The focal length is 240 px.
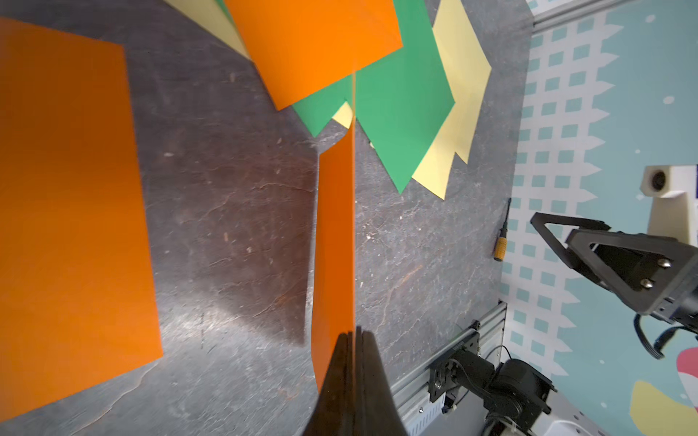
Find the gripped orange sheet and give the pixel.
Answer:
(335, 246)

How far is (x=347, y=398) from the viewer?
70 mm

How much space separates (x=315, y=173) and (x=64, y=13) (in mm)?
172

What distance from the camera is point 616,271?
0.794 feet

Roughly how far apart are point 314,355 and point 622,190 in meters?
0.735

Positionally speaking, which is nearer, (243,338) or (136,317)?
(136,317)

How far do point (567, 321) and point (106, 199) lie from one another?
87.8cm

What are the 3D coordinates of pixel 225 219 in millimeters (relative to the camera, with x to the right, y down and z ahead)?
(-99, 6, 190)

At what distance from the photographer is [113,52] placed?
141mm

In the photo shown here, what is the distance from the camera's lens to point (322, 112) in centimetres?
23.7

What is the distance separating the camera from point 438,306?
0.438m

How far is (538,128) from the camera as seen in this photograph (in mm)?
663

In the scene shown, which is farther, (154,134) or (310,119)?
(310,119)

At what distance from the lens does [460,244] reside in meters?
0.472

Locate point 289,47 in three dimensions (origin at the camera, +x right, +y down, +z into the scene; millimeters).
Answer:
(-54, -131, 207)

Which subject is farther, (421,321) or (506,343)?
(506,343)

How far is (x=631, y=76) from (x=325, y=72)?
731 millimetres

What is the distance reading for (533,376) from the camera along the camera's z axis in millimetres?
422
